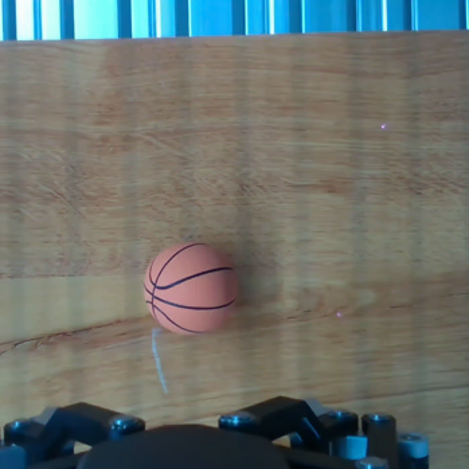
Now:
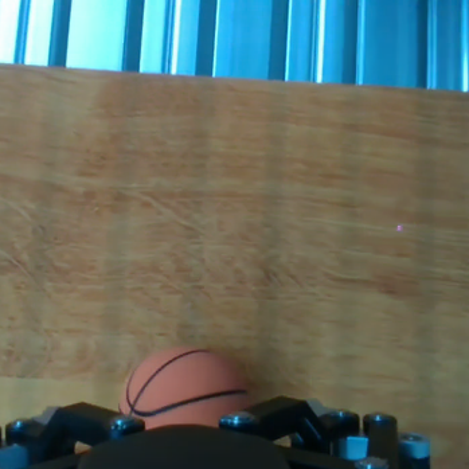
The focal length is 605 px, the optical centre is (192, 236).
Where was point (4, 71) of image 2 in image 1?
[28, 47]
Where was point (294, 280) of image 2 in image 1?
[263, 189]
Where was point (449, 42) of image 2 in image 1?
out of view
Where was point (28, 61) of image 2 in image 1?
[45, 36]
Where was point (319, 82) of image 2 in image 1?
[272, 34]
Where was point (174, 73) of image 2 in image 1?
[159, 36]
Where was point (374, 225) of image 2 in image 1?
[319, 142]
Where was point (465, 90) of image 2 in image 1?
[385, 30]
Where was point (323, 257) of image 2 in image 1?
[282, 170]
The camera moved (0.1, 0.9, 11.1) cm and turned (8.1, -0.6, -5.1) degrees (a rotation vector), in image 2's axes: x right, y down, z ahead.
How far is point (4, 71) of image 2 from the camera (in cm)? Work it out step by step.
Same point in image 1: (28, 47)
Lens distortion: small
Corrected for the turn = (28, 47) rotated by (-8.1, 0.6, 5.1) degrees = (53, 125)
Shift in y = 125 - 71 = 54 px
Pixels from centre = 125 - 236 = -111 px
Depth = (focal length · move down - pixels from centre · move ahead) / shift = (605 · 0.9 - (-111) · 11.1) / 54 = (544.5 - (-1232.1)) / 54 = 1776.6 / 54 = 32.9 cm
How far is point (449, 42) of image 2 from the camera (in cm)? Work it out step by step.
Same point in image 1: out of view, so can't triangulate
Depth ≈ 33.8 cm
